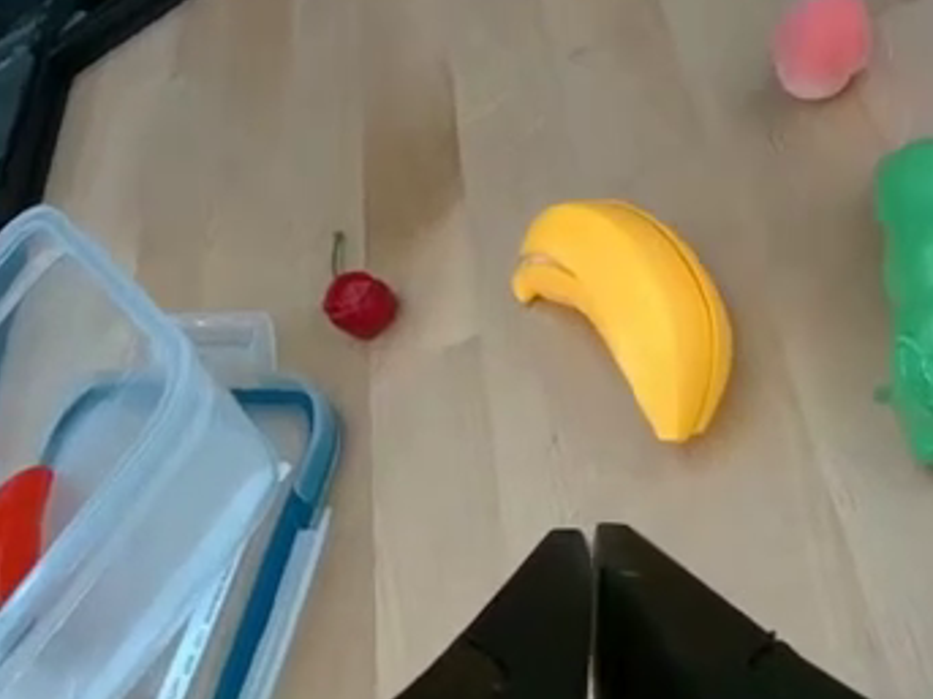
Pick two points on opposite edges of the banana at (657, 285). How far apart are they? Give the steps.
Real span ≈ 3.6 cm
Endpoints: (603, 342), (692, 250)
Span in pixels = √((692 - 603)² + (342 - 250)²) = 128 px
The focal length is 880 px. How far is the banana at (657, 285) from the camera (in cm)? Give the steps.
Depth = focal length × real span / span in pixels = 880 × 3.6 / 128 = 24.8 cm
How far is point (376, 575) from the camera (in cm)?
28.0
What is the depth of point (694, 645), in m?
0.073
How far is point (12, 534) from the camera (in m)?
0.343
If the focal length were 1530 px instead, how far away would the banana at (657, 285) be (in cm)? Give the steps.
Depth = focal length × real span / span in pixels = 1530 × 3.6 / 128 = 43.0 cm
